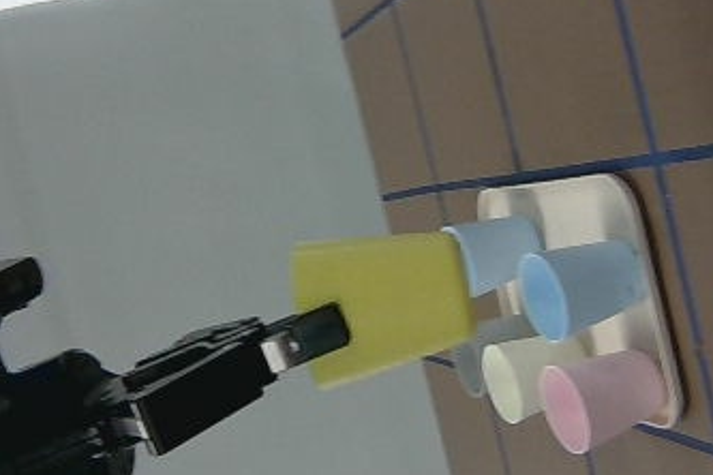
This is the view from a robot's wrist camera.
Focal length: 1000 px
Query: For the cup at pixel column 577, row 287, is its width over 4cm?
Result: Yes
Query: Report the longest visible dimension of the cup at pixel column 577, row 287. Measure in centimetres. Tell me briefly.
Result: close to 10.2cm
